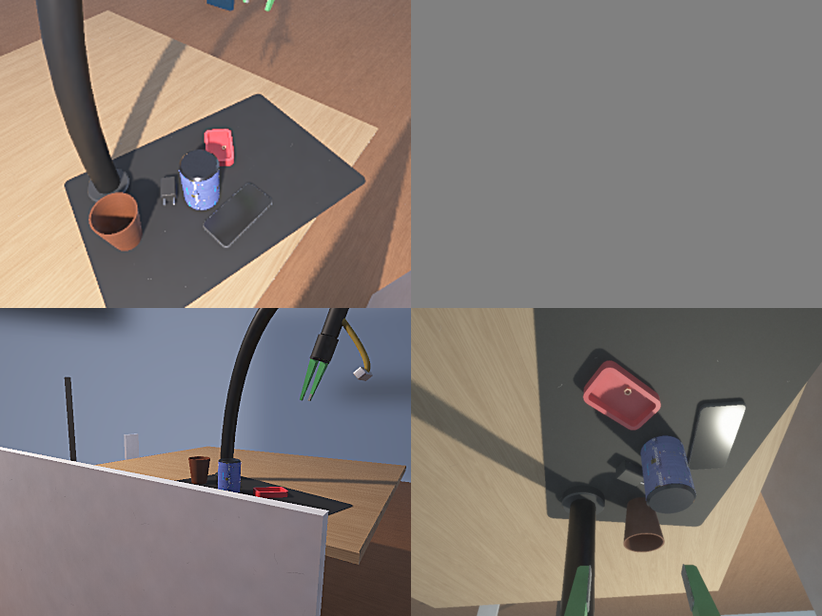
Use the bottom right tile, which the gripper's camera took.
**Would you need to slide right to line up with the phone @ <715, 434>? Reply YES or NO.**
YES

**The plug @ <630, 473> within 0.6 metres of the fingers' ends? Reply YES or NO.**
YES

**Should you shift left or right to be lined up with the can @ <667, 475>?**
right

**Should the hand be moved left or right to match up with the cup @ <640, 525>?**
right

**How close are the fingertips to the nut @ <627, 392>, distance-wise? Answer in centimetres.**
around 30.7 centimetres

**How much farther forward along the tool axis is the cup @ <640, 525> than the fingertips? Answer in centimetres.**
around 32.1 centimetres

